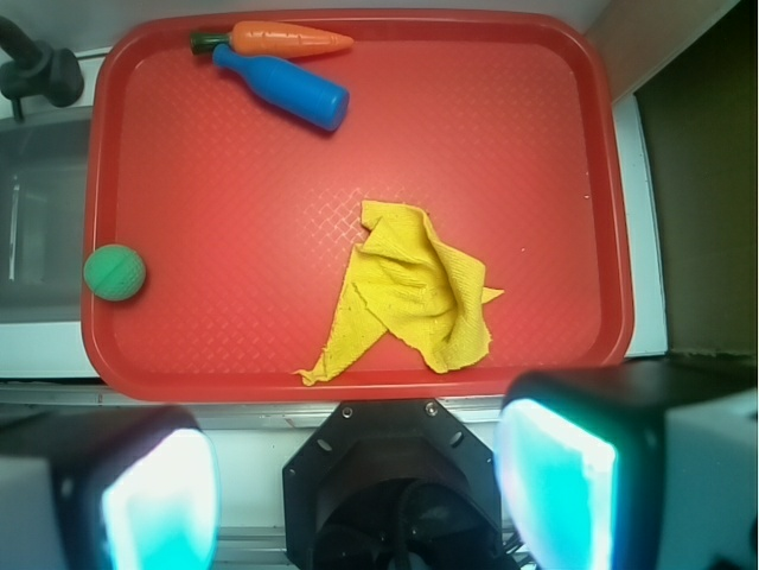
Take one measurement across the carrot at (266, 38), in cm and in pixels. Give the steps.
Physical size ≈ 12.4 cm
Edges: (191, 36), (352, 42)
Apparent size = √((352 − 191)² + (42 − 36)²) = 161 px
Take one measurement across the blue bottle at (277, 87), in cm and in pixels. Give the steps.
Physical size ≈ 3.1 cm
Edges: (270, 102), (289, 62)
Apparent size = √((289 − 270)² + (102 − 62)²) = 44 px
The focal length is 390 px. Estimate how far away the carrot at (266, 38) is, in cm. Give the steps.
Distance = focal length × physical size ÷ apparent size = 390 × 12.4 ÷ 161 = 30.0 cm
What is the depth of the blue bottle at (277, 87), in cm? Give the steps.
Distance = focal length × physical size ÷ apparent size = 390 × 3.1 ÷ 44 = 27.5 cm
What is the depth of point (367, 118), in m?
0.303
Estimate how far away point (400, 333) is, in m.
0.285
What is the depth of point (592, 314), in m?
0.293
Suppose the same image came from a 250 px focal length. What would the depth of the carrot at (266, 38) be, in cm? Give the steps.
Distance = focal length × physical size ÷ apparent size = 250 × 12.4 ÷ 161 = 19.3 cm
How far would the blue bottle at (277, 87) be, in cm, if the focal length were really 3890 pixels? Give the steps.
Distance = focal length × physical size ÷ apparent size = 3890 × 3.1 ÷ 44 = 274.1 cm
